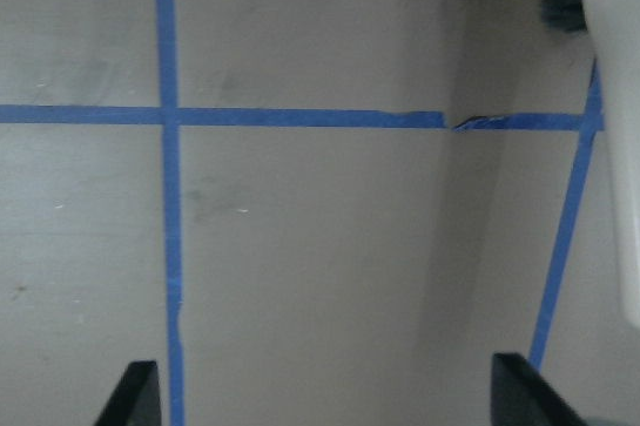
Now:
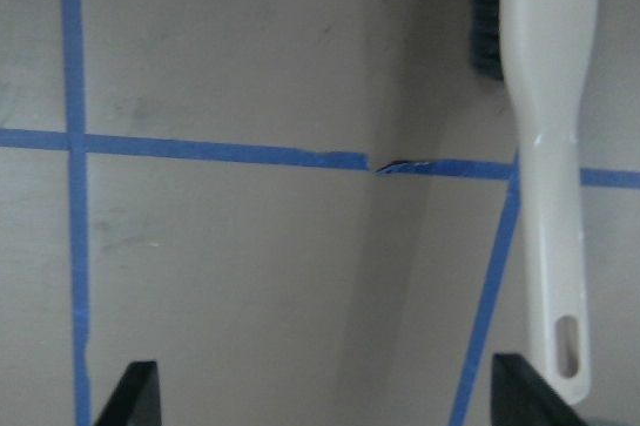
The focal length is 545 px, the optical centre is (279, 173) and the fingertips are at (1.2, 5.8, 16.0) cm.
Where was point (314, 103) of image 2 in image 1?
[393, 66]
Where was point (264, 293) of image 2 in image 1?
[347, 253]
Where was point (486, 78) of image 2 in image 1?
[559, 30]
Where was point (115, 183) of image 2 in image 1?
[206, 153]
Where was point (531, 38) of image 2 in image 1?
out of view
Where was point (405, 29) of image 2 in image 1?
out of view
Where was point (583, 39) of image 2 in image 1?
out of view
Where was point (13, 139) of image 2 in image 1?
[110, 116]
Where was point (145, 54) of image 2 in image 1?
[233, 27]
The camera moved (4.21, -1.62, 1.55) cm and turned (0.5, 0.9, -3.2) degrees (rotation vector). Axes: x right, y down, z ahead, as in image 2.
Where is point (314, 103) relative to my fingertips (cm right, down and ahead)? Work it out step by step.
Match in image 1: (393, 66)
Lens distortion: small
Corrected for the turn = (393, 66) rotated by (-0.5, -0.9, 3.2) degrees = (390, 78)
Disparity in x = 390 − 314 = 76 px
Pixels from centre = 390 − 279 = 111 px
Depth = (focal length × move right − pixels from centre × move ahead) / disparity = (545 × 4.21 − 111 × 1.55) / 76 = (2294.45 − 172.05) / 76 = 2122.4 / 76 = 27.9 cm
Right of the camera = (x − centre x) × depth / focal length = (314 − 279) × 27.9 / 545 = 1.8 cm
Down from the camera = (y − centre y) × depth / focal length = (103 − 173) × 27.9 / 545 = -3.6 cm
Offset = (right, down, depth) − fingertips = (1.8, -3.6, 27.9) − (1.2, 5.8, 16.0) = (0.6, -9.4, 11.9) cm
If I closed now, would that point be between the fingertips? no
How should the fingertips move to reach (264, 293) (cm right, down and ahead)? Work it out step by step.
Match in image 1: (347, 253)
Lens distortion: small
Corrected for the turn = (347, 253) rotated by (-0.5, -0.9, 3.2) degrees = (334, 261)
Disparity in x = 334 − 264 = 70 px
Pixels from centre = 334 − 279 = 55 px
Depth = (focal length × move right − pixels from centre × move ahead) / disparity = (545 × 4.21 − 55 × 1.55) / 70 = (2294.45 − 85.25) / 70 = 2209.2 / 70 = 31.6 cm
Right of the camera = (x − centre x) × depth / focal length = (264 − 279) × 31.6 / 545 = -0.9 cm
Down from the camera = (y − centre y) × depth / focal length = (293 − 173) × 31.6 / 545 = 7.0 cm
Offset = (right, down, depth) − fingertips = (-0.9, 7.0, 31.6) − (1.2, 5.8, 16.0) = (-2.1, 1.2, 15.6) cm
If I closed now, would that point be between the fingertips? no
